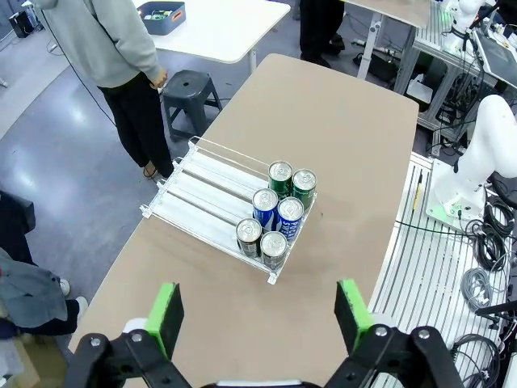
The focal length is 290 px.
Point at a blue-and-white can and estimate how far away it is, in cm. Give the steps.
Pixel: (264, 197)
Opposite edges: (254, 209), (276, 209)
Apparent size = 276 − 254 = 22 px
Physical size ≈ 4.5 cm
Depth = focal length × physical size ÷ apparent size = 290 × 4.5 ÷ 22 = 59.3 cm
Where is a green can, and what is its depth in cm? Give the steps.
Pixel: (304, 178)
Opposite edges: (292, 189), (315, 189)
Apparent size = 315 − 292 = 23 px
Physical size ≈ 4.7 cm
Depth = focal length × physical size ÷ apparent size = 290 × 4.7 ÷ 23 = 59.3 cm
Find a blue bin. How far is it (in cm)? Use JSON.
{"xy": [157, 27], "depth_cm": 113.8}
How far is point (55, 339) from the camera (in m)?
1.29
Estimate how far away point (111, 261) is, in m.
1.57
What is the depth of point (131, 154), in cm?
158.3
